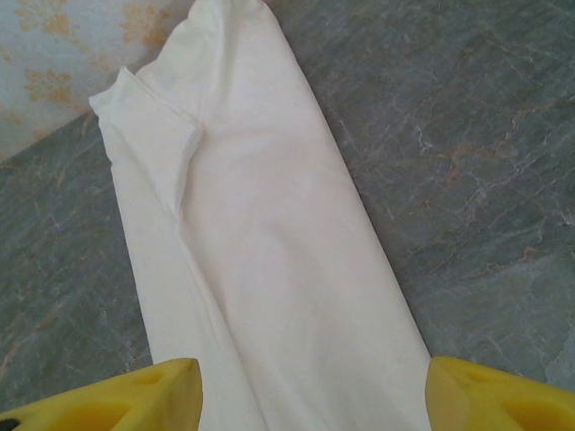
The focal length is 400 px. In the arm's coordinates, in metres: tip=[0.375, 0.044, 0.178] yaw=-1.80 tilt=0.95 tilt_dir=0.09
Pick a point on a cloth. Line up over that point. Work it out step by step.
Cloth: pixel (265, 281)
Going straight down, the gripper lands at: (426, 393)
Gap right in the picture ≈ -0.107 m
Gap up in the picture ≈ 0.080 m
Picture right, in the arm's axes = (cos(yaw), sin(yaw)) = (cos(-1.80), sin(-1.80)) = (-0.227, -0.974)
Picture up, in the arm's axes = (-sin(yaw), cos(yaw)) = (0.974, -0.227)
Move = gap right × picture right + gap up × picture up = -0.107 × (-0.227, -0.974) + 0.080 × (0.974, -0.227) = (0.102, 0.086) m
Target = tip + move = (0.375, 0.044) + (0.102, 0.086) = (0.477, 0.130) m
Distance to move = √(0.102² + 0.086²) = 0.133 m
Lined up before the move (within 0.02 m)? 0.133 ≥ 0.02, so no
